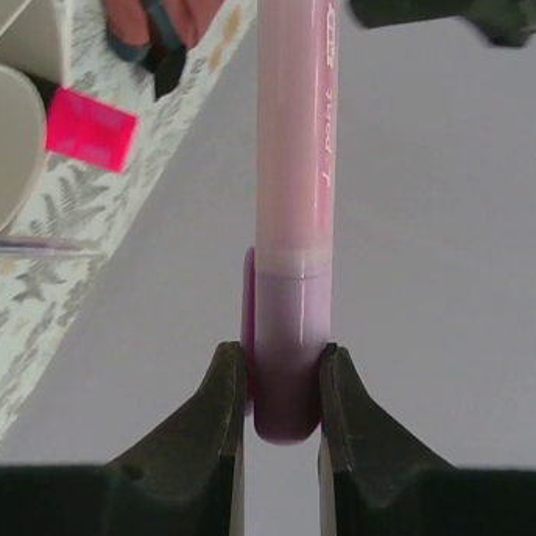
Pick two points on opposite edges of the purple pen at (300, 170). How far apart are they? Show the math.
True size ~ 1.7 cm
Endpoints: (258, 169), (334, 171)
Size in the image = sqrt((334 - 258)**2 + (171 - 169)**2) = 76 px
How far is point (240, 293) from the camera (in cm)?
63.1
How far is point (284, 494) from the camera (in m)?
0.57
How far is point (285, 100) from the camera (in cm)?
12.7
